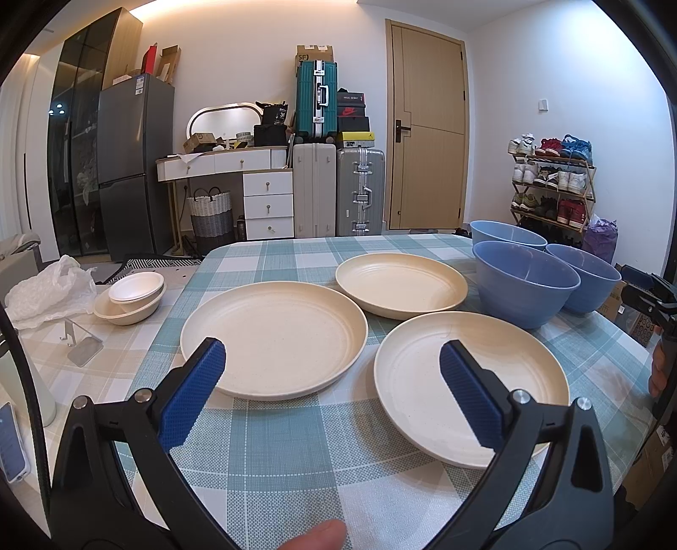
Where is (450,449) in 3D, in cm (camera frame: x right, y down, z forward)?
(9.8, 15.3, 15.8)

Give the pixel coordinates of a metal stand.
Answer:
(82,343)

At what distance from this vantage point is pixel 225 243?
2145 mm

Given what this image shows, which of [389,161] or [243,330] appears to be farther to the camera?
[389,161]

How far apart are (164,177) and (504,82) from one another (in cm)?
340.8

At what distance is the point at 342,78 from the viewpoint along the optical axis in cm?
215.3

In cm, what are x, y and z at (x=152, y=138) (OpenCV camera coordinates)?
(-163.7, -116.0, 174.9)

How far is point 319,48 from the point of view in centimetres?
182.0

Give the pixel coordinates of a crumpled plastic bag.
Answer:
[50,292]

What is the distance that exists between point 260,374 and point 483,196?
3.19 m

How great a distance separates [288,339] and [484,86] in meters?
3.27

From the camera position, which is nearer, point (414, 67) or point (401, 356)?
point (401, 356)

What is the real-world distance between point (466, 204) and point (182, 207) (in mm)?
3275

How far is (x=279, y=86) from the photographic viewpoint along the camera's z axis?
83.19 inches

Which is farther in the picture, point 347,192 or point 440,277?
point 347,192

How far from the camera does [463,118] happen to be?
8.031 feet

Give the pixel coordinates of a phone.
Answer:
(10,439)

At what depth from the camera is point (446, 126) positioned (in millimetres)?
2491

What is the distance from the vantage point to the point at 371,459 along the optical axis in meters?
0.17

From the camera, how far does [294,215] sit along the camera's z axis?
2.16m
